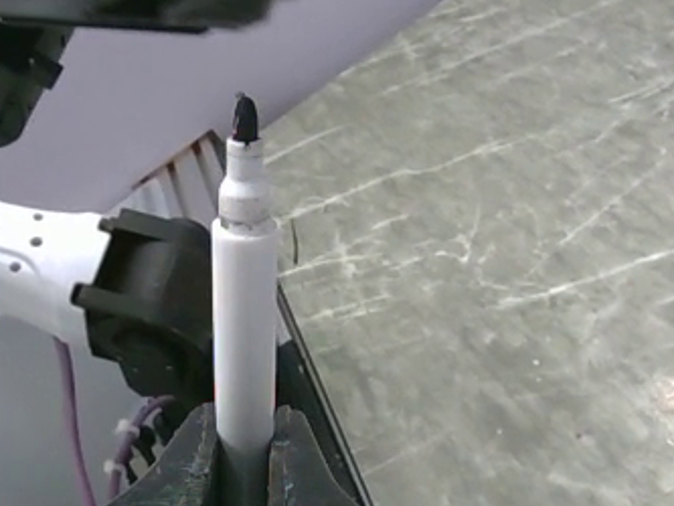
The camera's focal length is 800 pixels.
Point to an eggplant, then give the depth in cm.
Not in the image

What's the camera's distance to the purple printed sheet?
Can't see any purple printed sheet

Where in the image do you see a white pen, and how far from the camera (in cm)?
(x=243, y=334), 11.5 cm

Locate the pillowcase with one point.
Not in this picture

